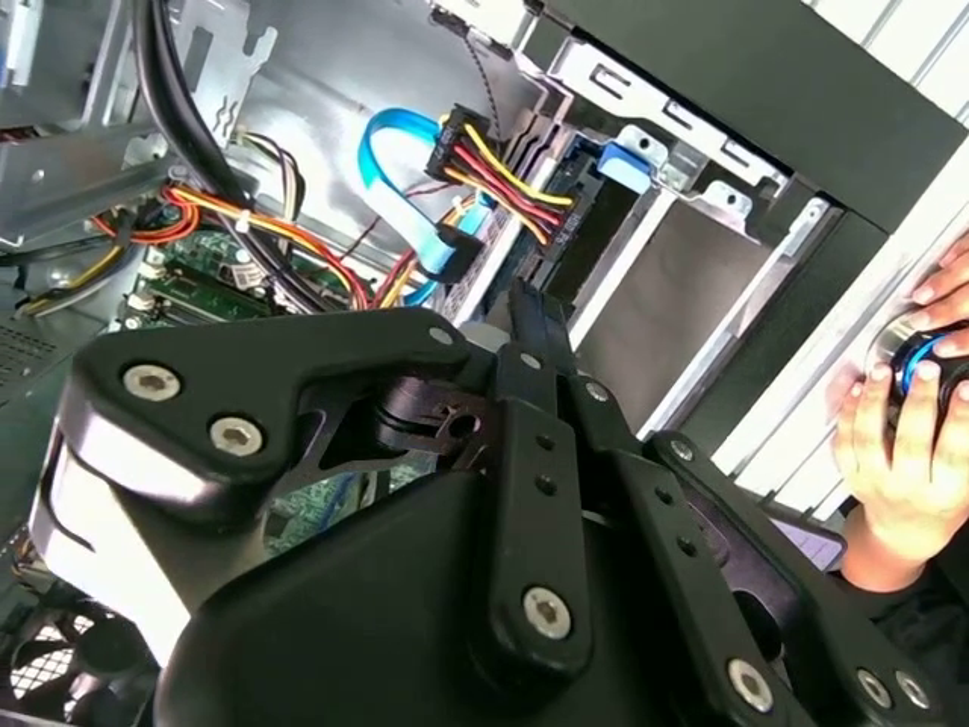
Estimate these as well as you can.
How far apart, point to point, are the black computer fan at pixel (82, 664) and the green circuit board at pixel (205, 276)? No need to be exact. approximately 0.22 m
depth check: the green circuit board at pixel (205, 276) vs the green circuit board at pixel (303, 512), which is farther the green circuit board at pixel (303, 512)
